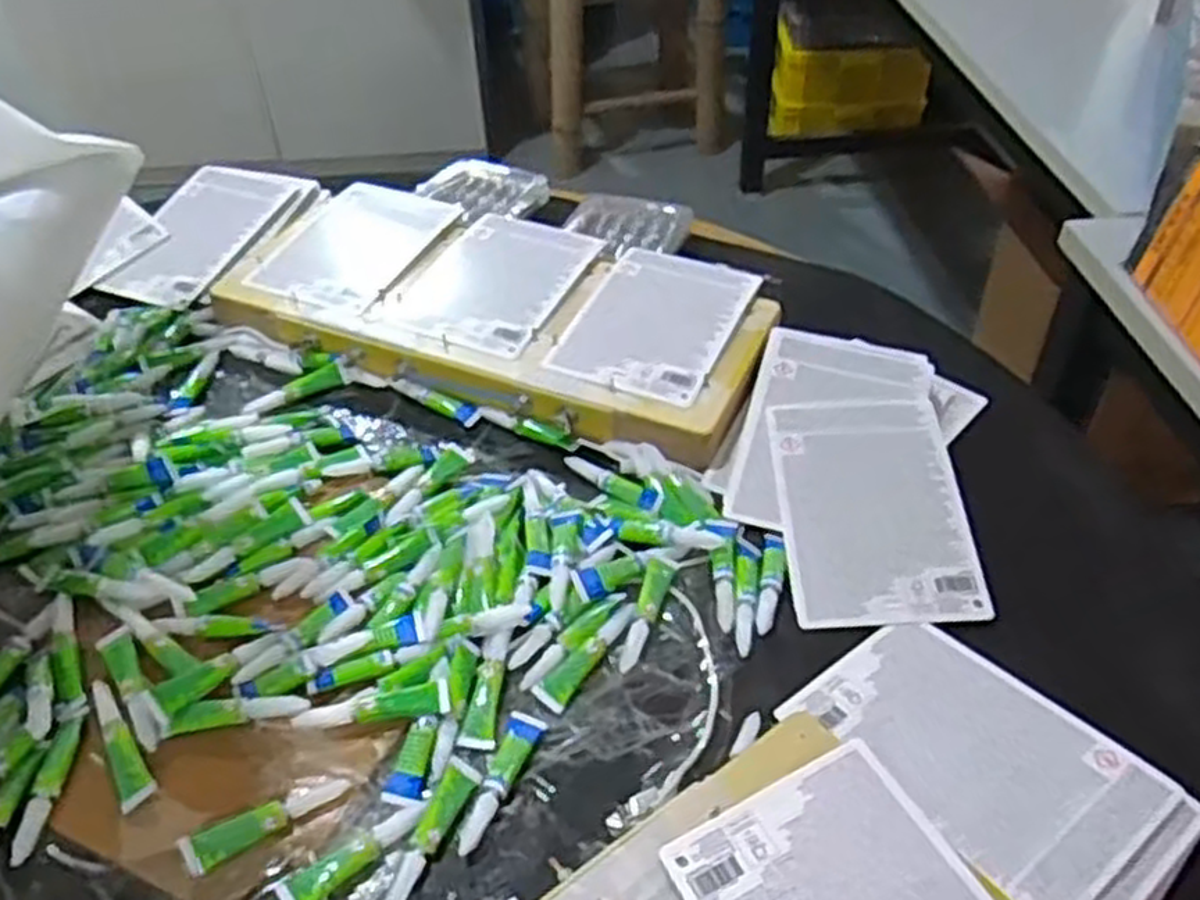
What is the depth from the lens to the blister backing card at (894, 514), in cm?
65.7
